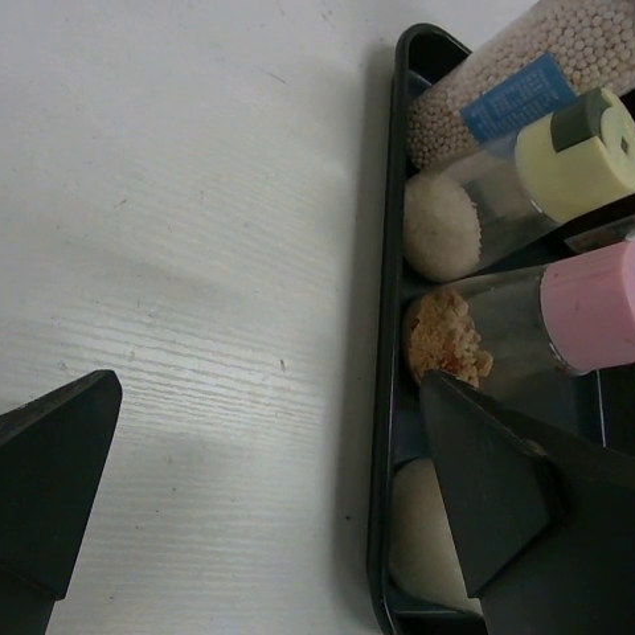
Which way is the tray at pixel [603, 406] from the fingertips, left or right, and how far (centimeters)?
From here, 23.2 cm right.
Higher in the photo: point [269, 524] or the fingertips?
In the photo, the fingertips appear higher than point [269, 524].
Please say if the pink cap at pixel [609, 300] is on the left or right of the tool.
Right, no doubt.
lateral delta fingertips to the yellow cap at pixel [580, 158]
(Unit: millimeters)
Looks like 123 mm right.
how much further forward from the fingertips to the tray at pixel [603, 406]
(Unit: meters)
Estimated 0.104 m.
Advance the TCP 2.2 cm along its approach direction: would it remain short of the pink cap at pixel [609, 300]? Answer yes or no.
yes
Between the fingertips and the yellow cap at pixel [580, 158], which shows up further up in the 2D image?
In the 2D image, the yellow cap at pixel [580, 158] appears further up.
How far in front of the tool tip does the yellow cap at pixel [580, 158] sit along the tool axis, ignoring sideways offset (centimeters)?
That'd be 9.9 cm.
